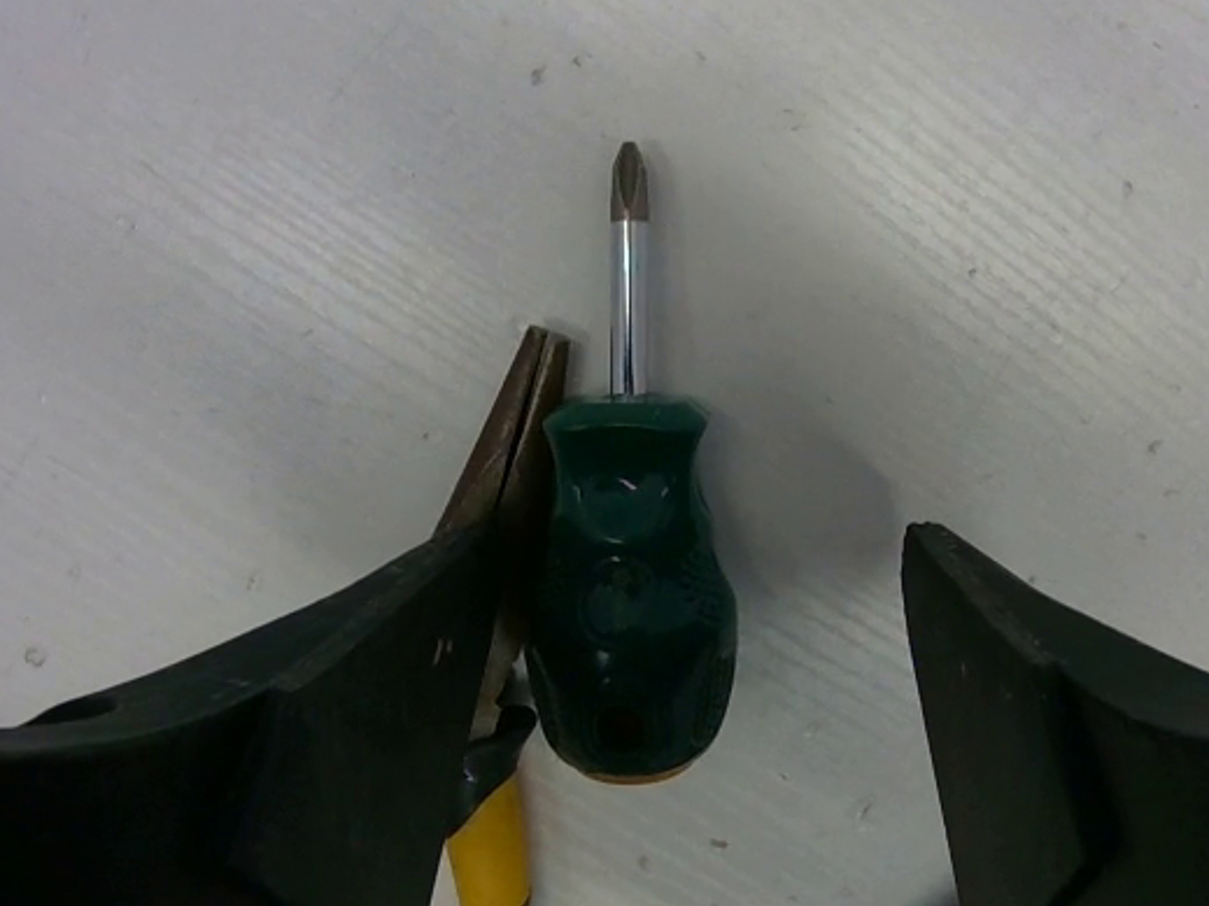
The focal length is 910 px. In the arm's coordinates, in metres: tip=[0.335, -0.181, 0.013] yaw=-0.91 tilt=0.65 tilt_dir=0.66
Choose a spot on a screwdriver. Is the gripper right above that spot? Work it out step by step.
Screwdriver: pixel (630, 597)
Spot straight below the gripper: (697, 543)
Error right in the picture ≈ -0.009 m
Error up in the picture ≈ -0.002 m
Picture right, in the arm's axes = (cos(yaw), sin(yaw)) = (cos(-0.91), sin(-0.91)) = (0.614, -0.790)
Picture up, in the arm's axes = (-sin(yaw), cos(yaw)) = (0.790, 0.614)
Move = error right · picture right + error up · picture up = -0.009 · (0.614, -0.790) + (-0.002) · (0.790, 0.614) = (-0.007, 0.006) m
Target = tip + move = (0.335, -0.181) + (-0.007, 0.006) = (0.328, -0.175) m
Distance to move = √((-0.007)² + 0.006²) = 0.009 m
Lined up (within 0.02 m)? 0.009 < 0.02, so yes
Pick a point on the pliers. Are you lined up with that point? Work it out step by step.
Pliers: pixel (506, 443)
Spot straight below the gripper: (697, 543)
Error right in the picture ≈ -0.031 m
Error up in the picture ≈ 0.016 m
Picture right, in the arm's axes = (cos(yaw), sin(yaw)) = (cos(-0.91), sin(-0.91)) = (0.614, -0.790)
Picture up, in the arm's axes = (-sin(yaw), cos(yaw)) = (0.790, 0.614)
Move = error right · picture right + error up · picture up = -0.031 · (0.614, -0.790) + 0.016 · (0.790, 0.614) = (-0.006, 0.034) m
Target = tip + move = (0.335, -0.181) + (-0.006, 0.034) = (0.329, -0.147) m
Distance to move = √((-0.006)² + 0.034²) = 0.035 m
Lined up (within 0.02 m)? 0.035 ≥ 0.02, so no
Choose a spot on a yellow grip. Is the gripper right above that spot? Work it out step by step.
Yellow grip: pixel (497, 897)
Spot straight below the gripper: (697, 543)
Error right in the picture ≈ -0.037 m
Error up in the picture ≈ -0.069 m
Picture right, in the arm's axes = (cos(yaw), sin(yaw)) = (cos(-0.91), sin(-0.91)) = (0.614, -0.790)
Picture up, in the arm's axes = (-sin(yaw), cos(yaw)) = (0.790, 0.614)
Move = error right · picture right + error up · picture up = -0.037 · (0.614, -0.790) + (-0.069) · (0.790, 0.614) = (-0.077, -0.013) m
Target = tip + move = (0.335, -0.181) + (-0.077, -0.013) = (0.258, -0.194) m
Distance to move = √((-0.077)² + (-0.013)²) = 0.078 m
Lined up (within 0.02 m)? 0.078 ≥ 0.02, so no
